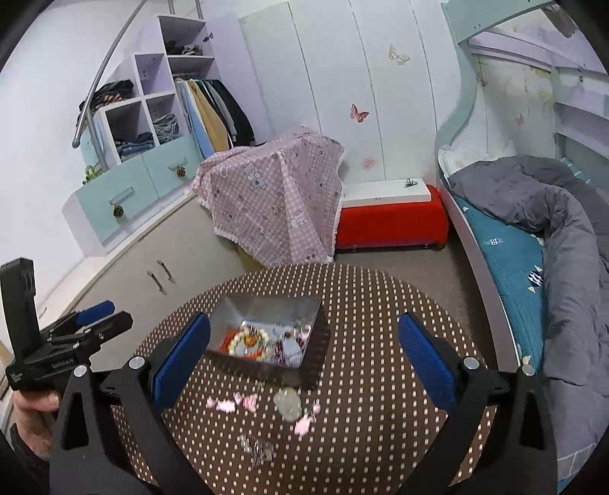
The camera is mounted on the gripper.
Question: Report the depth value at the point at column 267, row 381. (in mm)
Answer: I'd say 245 mm.

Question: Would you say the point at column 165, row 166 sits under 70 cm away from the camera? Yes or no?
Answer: No

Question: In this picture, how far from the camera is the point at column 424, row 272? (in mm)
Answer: Approximately 1246 mm.

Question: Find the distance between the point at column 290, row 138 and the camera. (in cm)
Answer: Roughly 122 cm from the viewpoint.

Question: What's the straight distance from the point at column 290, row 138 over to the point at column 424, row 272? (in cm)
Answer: They're about 109 cm apart.

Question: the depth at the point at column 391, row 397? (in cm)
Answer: 20 cm from the camera.

